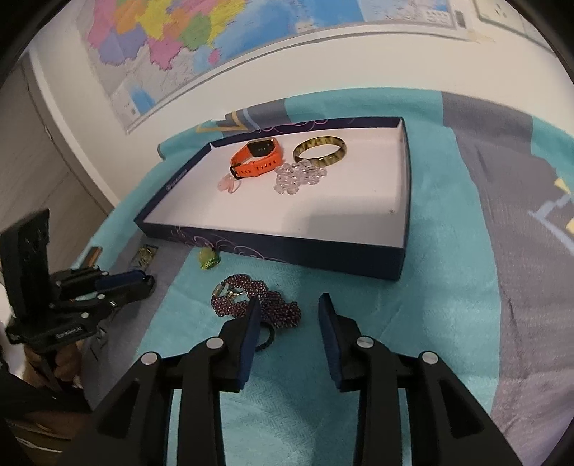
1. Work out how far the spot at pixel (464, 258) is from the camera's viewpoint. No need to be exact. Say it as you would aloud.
four inches
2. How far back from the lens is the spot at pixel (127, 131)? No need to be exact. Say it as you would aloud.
twenty-one inches
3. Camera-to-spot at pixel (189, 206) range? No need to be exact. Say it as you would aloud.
ten inches
